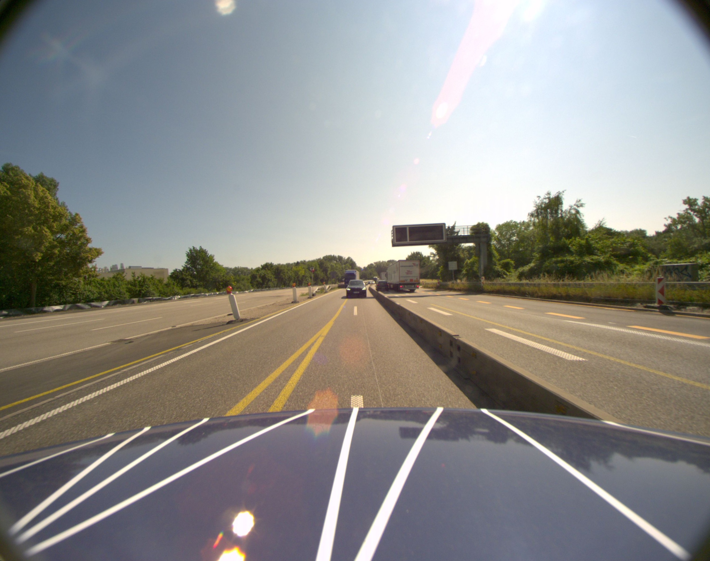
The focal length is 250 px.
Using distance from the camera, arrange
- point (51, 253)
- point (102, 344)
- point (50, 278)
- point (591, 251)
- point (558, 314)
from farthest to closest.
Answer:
point (50, 278), point (51, 253), point (591, 251), point (558, 314), point (102, 344)

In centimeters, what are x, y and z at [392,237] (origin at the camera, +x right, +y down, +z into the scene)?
(391, -501, 2735)

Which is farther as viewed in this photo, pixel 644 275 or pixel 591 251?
pixel 591 251

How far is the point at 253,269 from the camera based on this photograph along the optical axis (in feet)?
240

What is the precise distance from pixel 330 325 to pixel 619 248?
25.2 meters

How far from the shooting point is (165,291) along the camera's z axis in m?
37.5

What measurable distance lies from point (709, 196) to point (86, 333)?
109443mm

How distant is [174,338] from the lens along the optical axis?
8.84m

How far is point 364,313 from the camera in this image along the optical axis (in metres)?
12.6

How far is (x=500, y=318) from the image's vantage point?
992 centimetres

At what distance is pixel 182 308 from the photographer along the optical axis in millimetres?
21895

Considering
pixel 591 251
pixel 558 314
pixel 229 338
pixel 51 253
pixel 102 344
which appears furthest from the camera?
pixel 51 253

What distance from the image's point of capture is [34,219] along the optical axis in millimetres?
20691

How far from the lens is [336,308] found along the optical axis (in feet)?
49.5

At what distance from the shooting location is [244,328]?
9474 mm

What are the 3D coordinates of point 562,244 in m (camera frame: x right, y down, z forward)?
(18.47, -3.51, 22.36)

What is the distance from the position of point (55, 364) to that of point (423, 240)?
1006 inches

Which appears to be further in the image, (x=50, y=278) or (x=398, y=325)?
(x=50, y=278)

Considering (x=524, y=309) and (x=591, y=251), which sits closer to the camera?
(x=524, y=309)

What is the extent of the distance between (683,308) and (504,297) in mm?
9630

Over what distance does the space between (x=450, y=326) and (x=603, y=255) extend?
2040 centimetres

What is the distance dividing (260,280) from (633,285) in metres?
70.1

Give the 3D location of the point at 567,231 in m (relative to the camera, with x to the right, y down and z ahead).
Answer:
(20.29, -4.94, 23.98)
